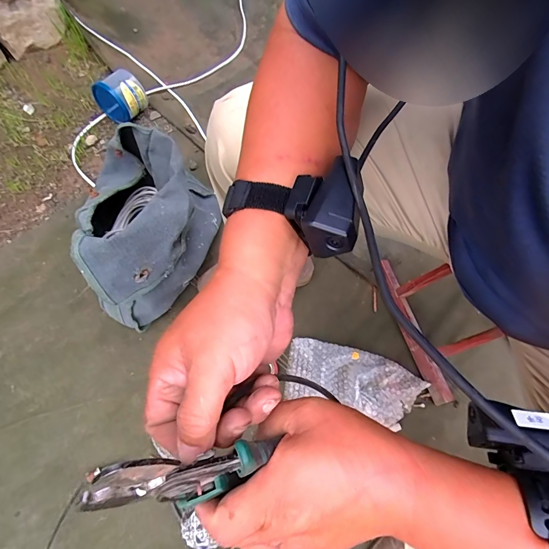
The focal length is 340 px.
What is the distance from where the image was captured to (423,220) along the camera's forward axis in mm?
376

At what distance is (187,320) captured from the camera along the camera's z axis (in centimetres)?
20.6

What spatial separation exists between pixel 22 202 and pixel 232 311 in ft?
3.208

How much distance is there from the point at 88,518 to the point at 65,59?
1363mm

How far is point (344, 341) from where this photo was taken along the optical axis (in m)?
0.711

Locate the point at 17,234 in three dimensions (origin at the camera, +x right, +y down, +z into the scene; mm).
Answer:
(-637, -100, 839)

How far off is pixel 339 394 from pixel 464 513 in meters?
0.502

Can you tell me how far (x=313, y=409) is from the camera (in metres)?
0.225

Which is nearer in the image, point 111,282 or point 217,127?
point 217,127

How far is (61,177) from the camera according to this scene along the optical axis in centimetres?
92.9

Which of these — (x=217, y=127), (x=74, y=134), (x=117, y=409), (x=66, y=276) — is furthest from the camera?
(x=74, y=134)

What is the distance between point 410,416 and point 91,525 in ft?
1.982

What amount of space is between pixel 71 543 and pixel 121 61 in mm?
1268

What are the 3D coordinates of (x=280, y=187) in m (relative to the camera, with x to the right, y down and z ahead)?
(0.004, -0.061, 0.238)

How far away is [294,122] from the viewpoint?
9.65 inches

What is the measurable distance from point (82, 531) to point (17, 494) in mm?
138

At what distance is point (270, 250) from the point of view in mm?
222

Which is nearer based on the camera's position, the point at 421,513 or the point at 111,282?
the point at 421,513

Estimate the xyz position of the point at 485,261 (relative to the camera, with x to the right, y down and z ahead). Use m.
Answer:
(0.182, -0.012, 0.291)

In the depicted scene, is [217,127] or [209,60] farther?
[209,60]

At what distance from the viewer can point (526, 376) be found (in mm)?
339

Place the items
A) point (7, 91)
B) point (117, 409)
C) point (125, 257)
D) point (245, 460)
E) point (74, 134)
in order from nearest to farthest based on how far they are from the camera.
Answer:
point (245, 460) → point (125, 257) → point (117, 409) → point (74, 134) → point (7, 91)

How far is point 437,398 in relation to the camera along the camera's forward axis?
0.657 meters
